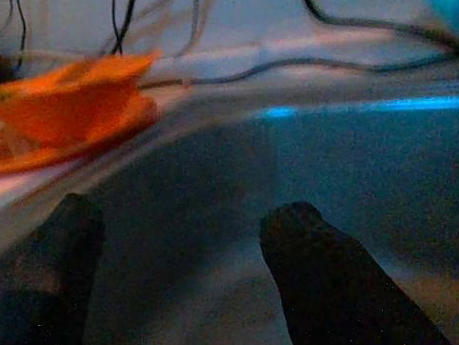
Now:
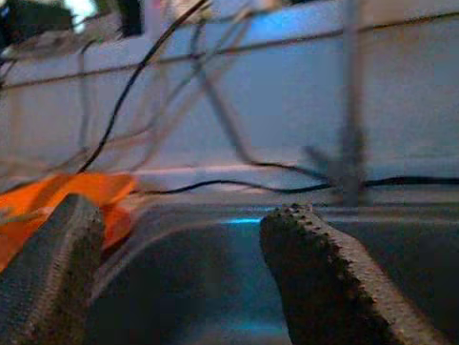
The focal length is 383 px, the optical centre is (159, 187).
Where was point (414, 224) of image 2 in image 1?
out of view
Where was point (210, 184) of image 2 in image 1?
[276, 67]
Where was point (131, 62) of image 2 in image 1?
out of view
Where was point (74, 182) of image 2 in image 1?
[98, 69]
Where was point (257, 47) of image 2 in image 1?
out of view
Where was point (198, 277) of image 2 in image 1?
[240, 187]
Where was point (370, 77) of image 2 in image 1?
out of view
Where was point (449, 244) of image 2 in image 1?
out of view
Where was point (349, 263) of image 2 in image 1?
on the gripper
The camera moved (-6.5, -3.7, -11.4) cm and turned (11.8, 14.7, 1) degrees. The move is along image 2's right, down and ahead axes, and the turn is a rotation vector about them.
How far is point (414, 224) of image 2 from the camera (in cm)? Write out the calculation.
Same point in image 1: out of view, so can't triangulate
Depth ≈ 40.0 cm
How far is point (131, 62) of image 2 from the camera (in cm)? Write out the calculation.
Same point in image 1: out of view, so can't triangulate
Depth ≈ 53.8 cm
